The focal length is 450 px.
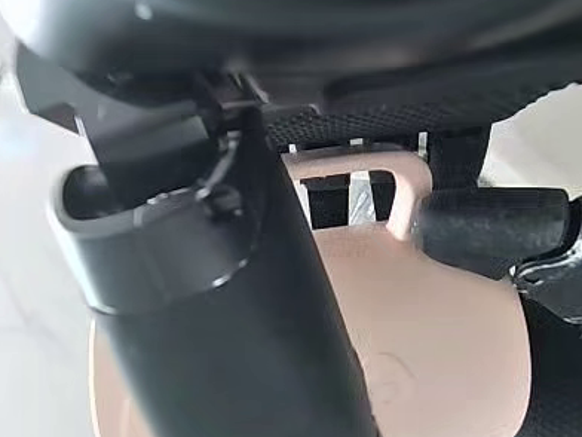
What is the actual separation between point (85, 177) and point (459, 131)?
3.94 inches

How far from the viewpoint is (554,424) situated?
0.480 feet

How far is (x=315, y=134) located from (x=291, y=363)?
0.069m

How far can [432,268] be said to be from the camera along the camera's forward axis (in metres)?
0.127

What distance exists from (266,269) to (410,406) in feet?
0.280

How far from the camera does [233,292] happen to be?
0.061m

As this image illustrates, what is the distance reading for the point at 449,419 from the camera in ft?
0.410

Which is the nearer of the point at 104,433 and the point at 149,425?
the point at 149,425

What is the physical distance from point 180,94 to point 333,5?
2.2cm

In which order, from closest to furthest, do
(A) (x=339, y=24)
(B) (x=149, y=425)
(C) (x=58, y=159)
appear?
1. (A) (x=339, y=24)
2. (B) (x=149, y=425)
3. (C) (x=58, y=159)

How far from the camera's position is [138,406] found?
2.66 inches

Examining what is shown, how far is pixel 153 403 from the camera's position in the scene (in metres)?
0.066

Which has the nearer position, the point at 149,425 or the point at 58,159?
the point at 149,425

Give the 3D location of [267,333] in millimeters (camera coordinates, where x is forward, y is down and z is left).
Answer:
(64, 17, 3)

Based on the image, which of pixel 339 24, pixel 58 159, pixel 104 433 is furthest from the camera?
pixel 58 159

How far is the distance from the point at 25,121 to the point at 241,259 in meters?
0.750

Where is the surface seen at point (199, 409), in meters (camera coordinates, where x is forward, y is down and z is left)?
(0.066, 0.029, 0.014)

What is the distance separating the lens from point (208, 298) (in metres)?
0.061

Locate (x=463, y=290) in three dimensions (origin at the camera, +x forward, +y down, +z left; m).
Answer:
(0.125, 0.021, -0.050)

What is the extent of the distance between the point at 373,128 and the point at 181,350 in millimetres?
72

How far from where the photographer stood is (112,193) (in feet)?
0.207

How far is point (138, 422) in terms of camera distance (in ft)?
0.403

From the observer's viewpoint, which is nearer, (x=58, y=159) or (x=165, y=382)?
(x=165, y=382)
